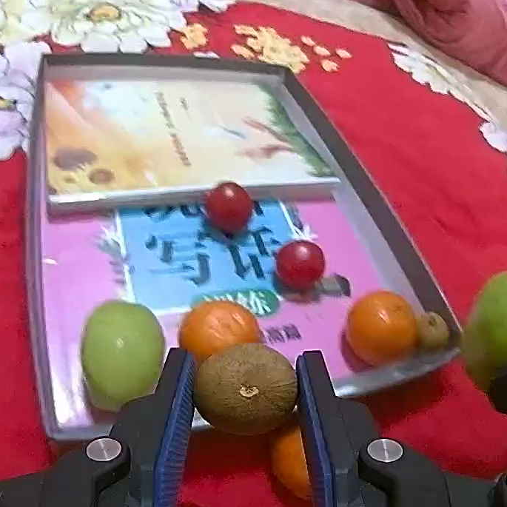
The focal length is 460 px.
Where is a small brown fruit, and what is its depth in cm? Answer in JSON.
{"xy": [244, 388], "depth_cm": 10.5}
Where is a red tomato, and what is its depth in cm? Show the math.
Position in the image: (297, 261)
Edges: (275, 265), (325, 265)
Size in pixels = 325 - 275 = 50 px
Actual size: about 2.9 cm
Depth = focal length * actual size / size in pixels = 460 * 2.9 / 50 = 26.7 cm
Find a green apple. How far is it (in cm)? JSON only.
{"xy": [121, 334], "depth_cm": 18.2}
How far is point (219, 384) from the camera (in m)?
0.106
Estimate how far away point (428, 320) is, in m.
0.247
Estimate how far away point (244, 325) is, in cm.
21.1
